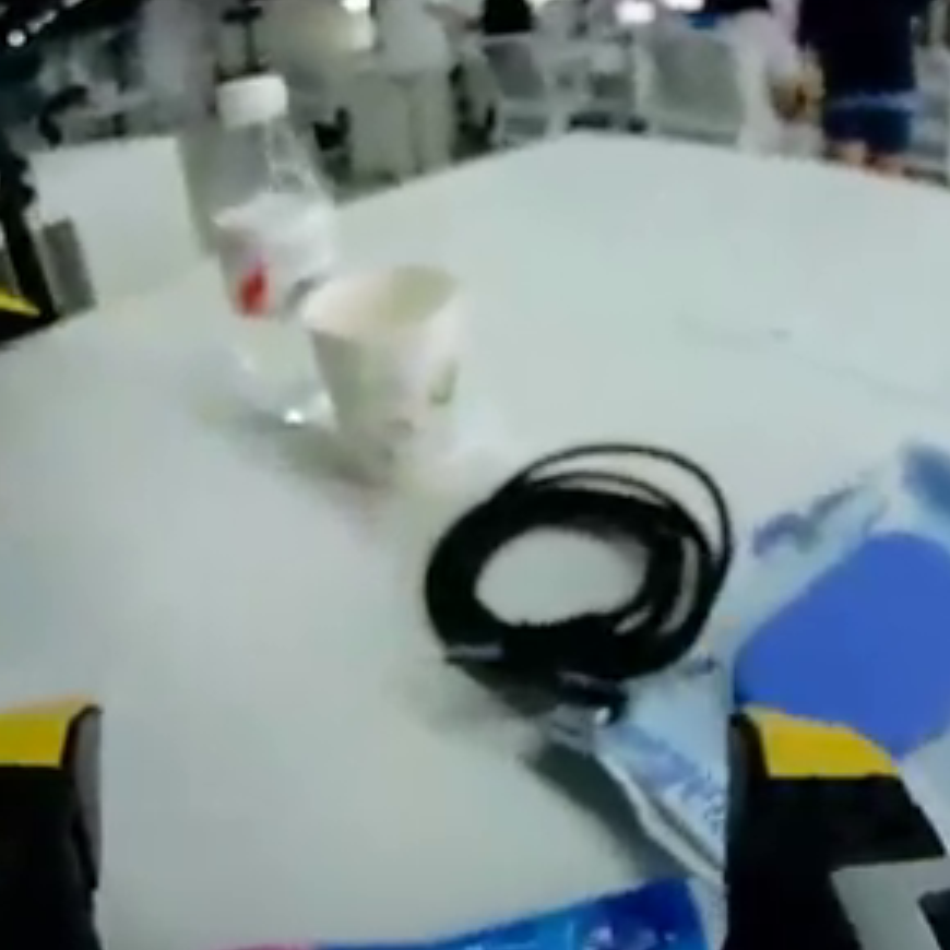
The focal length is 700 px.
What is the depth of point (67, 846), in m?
0.067
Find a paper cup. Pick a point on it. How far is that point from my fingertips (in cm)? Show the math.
Where the fingertips would meet: at (460, 694), depth ≈ 12.8 cm
Paper cup: at (384, 434), depth ≈ 28.9 cm
Ahead = object depth - fingertip depth = 28.9 - 12.8 = 16.1 cm
Right of the fingertips ≈ -1.9 cm
Down from the fingertips ≈ -4.6 cm
Distance = sqrt(ahead^2 + right^2 + down^2) = sqrt(16.1^2 + (-1.9)^2 + (-4.6)^2) = 16.9 cm
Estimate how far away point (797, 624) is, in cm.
19.3
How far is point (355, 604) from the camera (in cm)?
24.9
